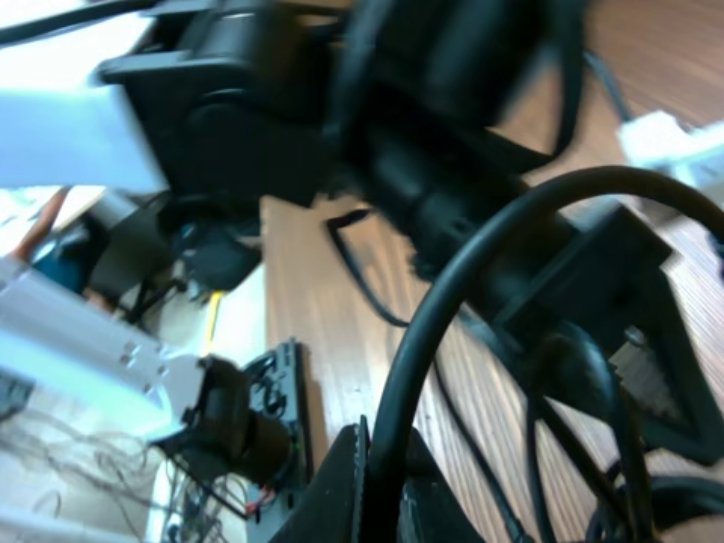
In terms of distance from the camera, by what margin does pixel (273, 245) exceed pixel (23, 166), in inches? Number only. 23.4
In terms of distance from the camera, by what margin does pixel (500, 64) exceed pixel (474, 264), in inches? Number only. 3.0
In terms of distance from the camera, by what margin does pixel (61, 207) exceed pixel (239, 183), in inches? Number only. 77.0
If I'm looking through this camera, how far away is pixel (100, 320), in inches? Number only. 13.9
